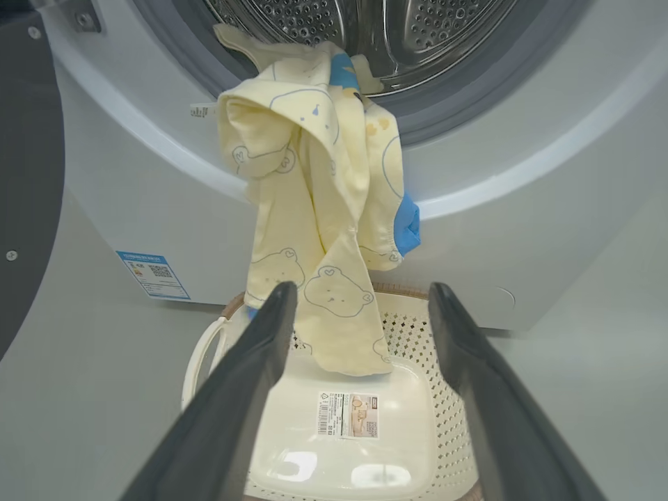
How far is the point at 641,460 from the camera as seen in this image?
401 millimetres

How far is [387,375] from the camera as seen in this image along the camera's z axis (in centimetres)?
47.9

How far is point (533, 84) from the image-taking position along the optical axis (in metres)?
0.248

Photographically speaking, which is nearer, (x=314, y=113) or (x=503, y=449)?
(x=503, y=449)

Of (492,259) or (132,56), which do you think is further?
(492,259)

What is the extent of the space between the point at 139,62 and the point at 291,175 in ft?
0.484

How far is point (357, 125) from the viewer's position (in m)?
0.275

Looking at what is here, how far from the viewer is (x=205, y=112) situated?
0.303 m

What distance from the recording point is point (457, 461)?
34.8 centimetres

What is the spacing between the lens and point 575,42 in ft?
0.724

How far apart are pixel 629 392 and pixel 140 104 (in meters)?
0.700

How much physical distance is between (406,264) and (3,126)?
359 millimetres

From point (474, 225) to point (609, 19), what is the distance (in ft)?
0.634

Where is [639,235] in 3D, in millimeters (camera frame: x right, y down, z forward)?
(643, -31, 657)

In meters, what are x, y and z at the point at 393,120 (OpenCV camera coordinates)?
(0.049, -0.109, 0.280)

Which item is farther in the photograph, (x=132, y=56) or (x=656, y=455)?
(x=656, y=455)

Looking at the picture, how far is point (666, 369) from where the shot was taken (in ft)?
1.557
